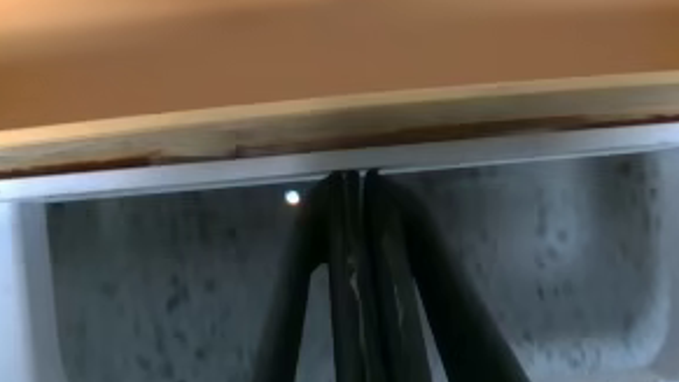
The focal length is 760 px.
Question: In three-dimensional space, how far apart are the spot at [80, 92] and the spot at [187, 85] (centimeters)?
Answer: Estimated: 2.0 cm.

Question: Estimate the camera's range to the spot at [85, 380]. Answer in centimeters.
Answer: Roughly 16.5 cm from the viewpoint.

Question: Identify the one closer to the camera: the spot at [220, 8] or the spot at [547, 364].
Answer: The spot at [220, 8].

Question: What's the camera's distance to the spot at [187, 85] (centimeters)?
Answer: The camera is 14.0 cm from the spot at [187, 85].

